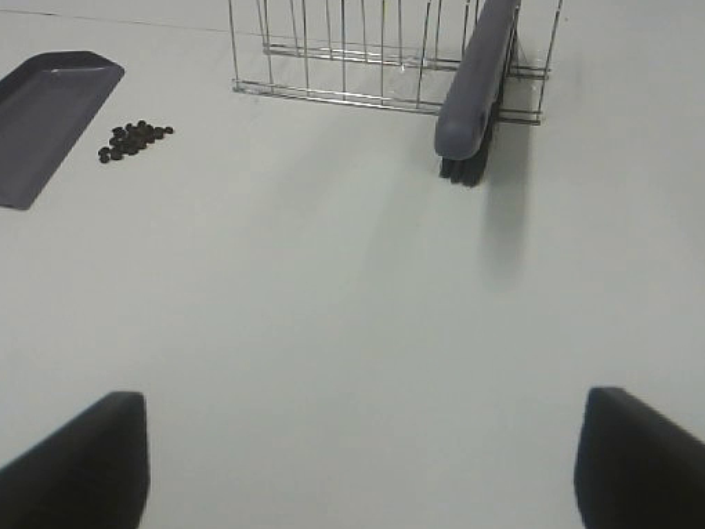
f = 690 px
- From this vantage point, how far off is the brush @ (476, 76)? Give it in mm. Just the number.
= 480
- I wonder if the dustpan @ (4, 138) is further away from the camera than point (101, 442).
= Yes
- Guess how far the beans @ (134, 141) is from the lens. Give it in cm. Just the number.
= 61.5
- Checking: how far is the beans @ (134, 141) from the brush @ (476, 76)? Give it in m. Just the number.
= 0.310
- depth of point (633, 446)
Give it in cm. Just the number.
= 10.0
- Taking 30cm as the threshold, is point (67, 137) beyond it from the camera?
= Yes
